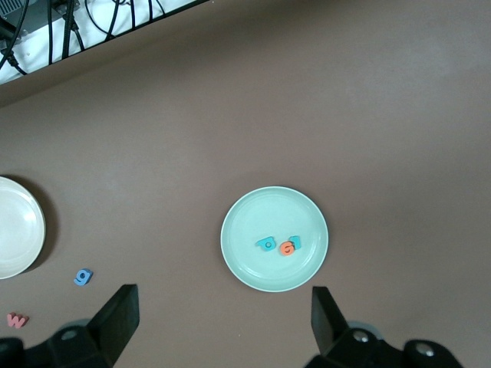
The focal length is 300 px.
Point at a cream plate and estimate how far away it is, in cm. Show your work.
Pixel: (15, 227)
Edges: (23, 186), (23, 272)
Span in the image = 272 - 186 = 86 px
Physical span ≈ 16.6 cm
Depth = focal length × physical span / span in the image = 300 × 16.6 / 86 = 57.9 cm
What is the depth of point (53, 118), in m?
0.569
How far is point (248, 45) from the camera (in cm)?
55.6
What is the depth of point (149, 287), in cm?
58.3
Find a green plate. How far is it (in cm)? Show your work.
Pixel: (253, 218)
Edges: (220, 239), (328, 239)
Span in the image = 328 - 220 = 108 px
Physical span ≈ 20.0 cm
Depth = focal length × physical span / span in the image = 300 × 20.0 / 108 = 55.6 cm
